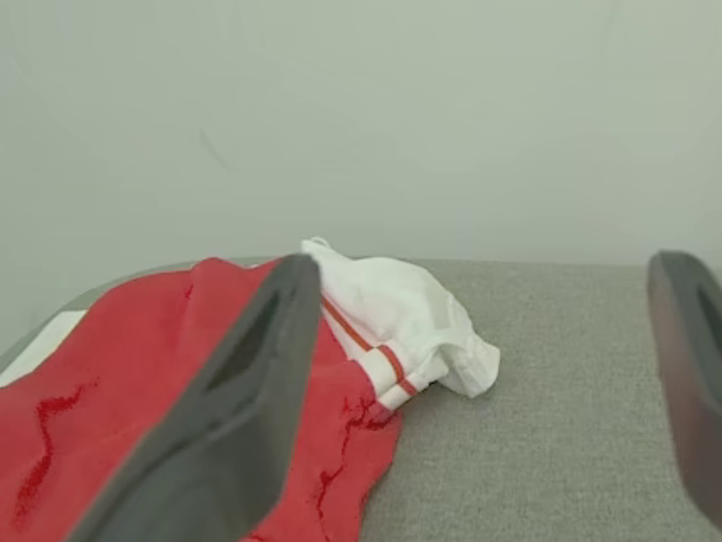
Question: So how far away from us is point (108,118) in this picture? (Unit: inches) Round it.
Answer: 28in

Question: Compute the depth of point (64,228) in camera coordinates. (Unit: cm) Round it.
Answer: 77cm

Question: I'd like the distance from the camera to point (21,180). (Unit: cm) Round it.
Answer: 76cm

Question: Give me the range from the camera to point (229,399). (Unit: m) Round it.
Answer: 0.09m

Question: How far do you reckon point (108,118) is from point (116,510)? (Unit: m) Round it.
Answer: 0.68m

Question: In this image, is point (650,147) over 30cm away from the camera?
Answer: Yes

